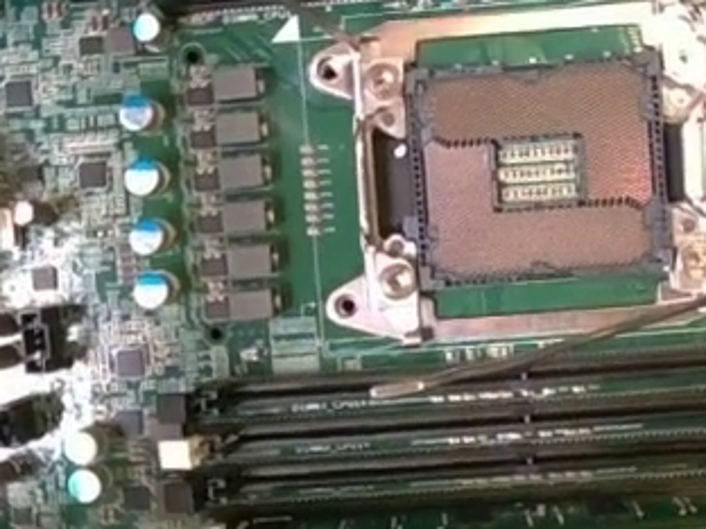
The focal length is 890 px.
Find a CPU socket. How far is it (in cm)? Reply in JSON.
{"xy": [573, 166], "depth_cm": 21.0}
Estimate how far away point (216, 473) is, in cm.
20.8
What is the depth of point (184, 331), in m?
0.217
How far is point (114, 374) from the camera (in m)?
0.218
